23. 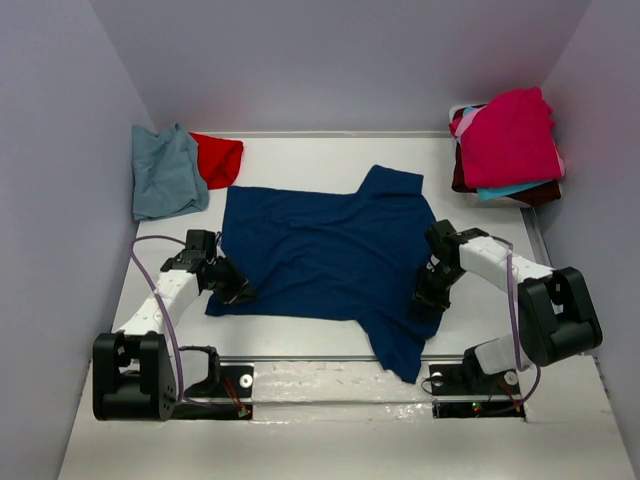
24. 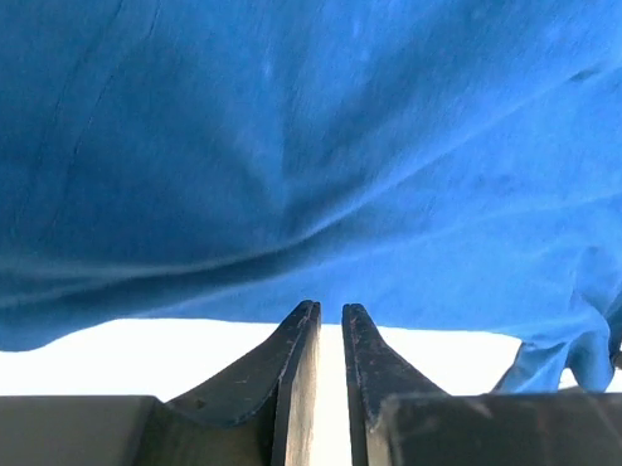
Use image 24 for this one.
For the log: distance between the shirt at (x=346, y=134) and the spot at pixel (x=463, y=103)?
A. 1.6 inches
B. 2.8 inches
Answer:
A
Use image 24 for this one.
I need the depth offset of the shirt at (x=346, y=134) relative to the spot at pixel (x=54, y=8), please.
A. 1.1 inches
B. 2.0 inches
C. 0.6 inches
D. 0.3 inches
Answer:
B
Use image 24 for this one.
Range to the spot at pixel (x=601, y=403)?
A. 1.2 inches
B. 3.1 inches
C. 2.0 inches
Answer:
A
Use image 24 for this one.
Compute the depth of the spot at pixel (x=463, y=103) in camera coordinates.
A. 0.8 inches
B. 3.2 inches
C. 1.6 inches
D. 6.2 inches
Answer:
D
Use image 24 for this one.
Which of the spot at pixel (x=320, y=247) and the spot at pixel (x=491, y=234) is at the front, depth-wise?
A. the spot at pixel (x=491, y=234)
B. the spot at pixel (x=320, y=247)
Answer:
B
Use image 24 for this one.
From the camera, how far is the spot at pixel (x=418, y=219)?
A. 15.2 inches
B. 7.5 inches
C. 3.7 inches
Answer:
B
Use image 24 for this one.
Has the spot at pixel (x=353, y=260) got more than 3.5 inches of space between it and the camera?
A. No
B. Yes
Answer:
B
